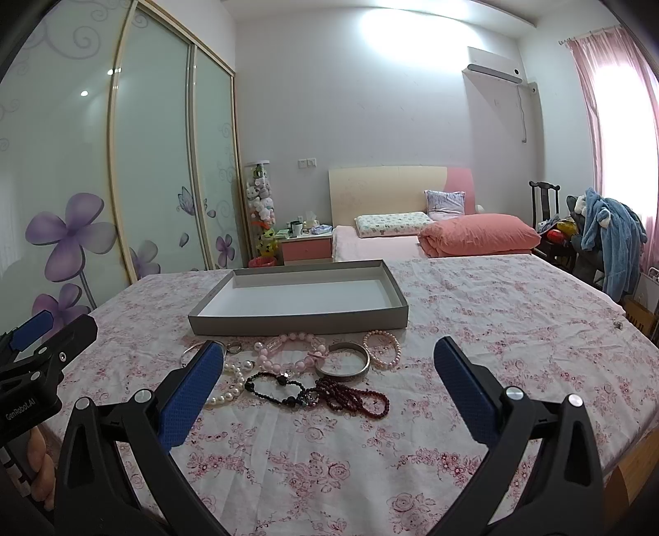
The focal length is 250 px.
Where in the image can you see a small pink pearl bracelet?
(383, 348)

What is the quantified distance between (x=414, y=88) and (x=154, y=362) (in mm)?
2823

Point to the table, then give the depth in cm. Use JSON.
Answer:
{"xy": [515, 330], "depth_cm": 28.6}

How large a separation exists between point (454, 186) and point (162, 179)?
248.6cm

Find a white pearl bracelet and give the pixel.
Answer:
(233, 388)

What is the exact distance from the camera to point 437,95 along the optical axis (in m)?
2.006

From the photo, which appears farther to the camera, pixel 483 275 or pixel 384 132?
pixel 384 132

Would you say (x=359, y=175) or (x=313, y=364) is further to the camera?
(x=359, y=175)

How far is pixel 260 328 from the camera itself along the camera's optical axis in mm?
340

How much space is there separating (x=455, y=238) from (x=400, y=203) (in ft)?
3.898

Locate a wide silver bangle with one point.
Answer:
[344,365]

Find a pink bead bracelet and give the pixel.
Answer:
(290,356)

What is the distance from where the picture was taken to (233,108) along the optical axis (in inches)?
81.87

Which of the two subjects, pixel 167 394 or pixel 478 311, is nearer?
pixel 167 394

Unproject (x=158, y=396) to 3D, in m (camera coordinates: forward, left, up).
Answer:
(0.062, 0.057, -0.043)

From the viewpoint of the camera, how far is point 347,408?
8.52 inches

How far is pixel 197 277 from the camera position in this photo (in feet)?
2.021

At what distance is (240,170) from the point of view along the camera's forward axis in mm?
2308

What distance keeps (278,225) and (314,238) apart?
52.9cm

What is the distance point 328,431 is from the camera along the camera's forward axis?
0.193m

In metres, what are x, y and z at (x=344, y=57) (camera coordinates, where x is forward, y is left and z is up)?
(1.918, -0.150, 2.130)

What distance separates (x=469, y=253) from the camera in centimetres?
122.8

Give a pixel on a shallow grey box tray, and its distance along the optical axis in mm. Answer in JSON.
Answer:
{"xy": [296, 319], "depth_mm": 332}
